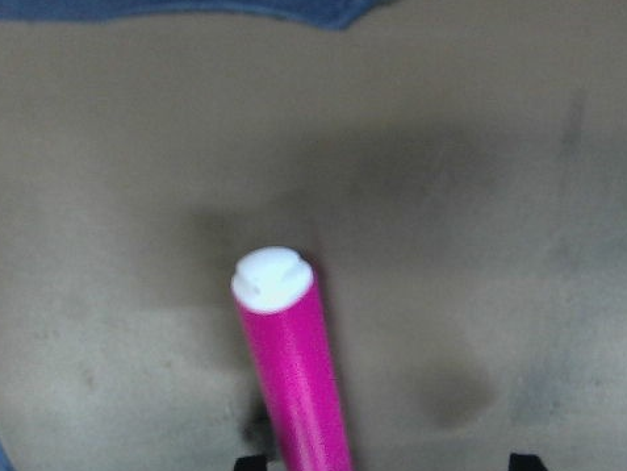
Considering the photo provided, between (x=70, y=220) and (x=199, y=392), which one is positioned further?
(x=199, y=392)

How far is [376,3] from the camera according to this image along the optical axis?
97mm

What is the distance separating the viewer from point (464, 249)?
12.2 cm

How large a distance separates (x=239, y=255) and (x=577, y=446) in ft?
0.35

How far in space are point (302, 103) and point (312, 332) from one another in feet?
0.14

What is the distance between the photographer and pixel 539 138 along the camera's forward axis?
110 millimetres

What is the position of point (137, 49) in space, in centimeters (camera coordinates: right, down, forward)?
(-2.8, -2.9, 9.9)

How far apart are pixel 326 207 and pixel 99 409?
0.235ft

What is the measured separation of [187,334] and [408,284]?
0.05 m

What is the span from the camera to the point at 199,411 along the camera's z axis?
0.461 feet

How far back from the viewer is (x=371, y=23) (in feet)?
0.32

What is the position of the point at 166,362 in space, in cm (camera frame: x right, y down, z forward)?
(-3.2, 2.8, 13.2)

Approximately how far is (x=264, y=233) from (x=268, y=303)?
0.047 ft

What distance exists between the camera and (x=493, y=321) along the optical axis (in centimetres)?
13.2

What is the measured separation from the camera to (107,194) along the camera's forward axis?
11.1 cm

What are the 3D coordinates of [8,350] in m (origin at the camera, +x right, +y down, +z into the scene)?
(-0.063, 0.024, 0.128)

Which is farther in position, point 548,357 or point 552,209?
point 548,357

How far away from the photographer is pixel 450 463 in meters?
0.16

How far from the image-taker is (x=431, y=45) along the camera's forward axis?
0.10 meters

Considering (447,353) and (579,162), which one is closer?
(579,162)

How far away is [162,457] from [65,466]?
0.02 metres
